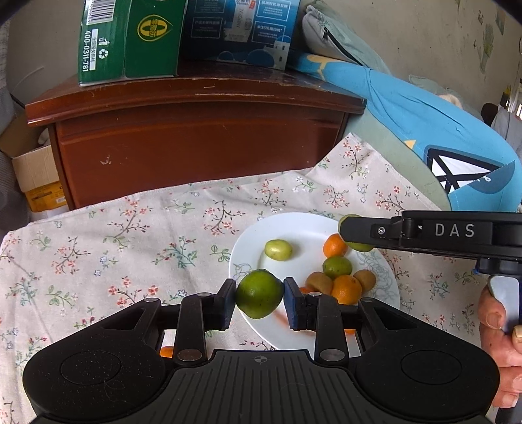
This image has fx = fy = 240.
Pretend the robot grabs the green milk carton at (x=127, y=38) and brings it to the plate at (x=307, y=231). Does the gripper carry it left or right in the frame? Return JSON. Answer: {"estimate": "right"}
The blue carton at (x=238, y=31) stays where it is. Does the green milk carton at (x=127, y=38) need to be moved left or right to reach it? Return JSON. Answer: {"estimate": "right"}
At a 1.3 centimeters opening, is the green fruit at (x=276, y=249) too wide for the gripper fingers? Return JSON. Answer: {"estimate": true}
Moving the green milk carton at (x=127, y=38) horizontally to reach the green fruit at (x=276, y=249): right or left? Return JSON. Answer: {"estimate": "right"}
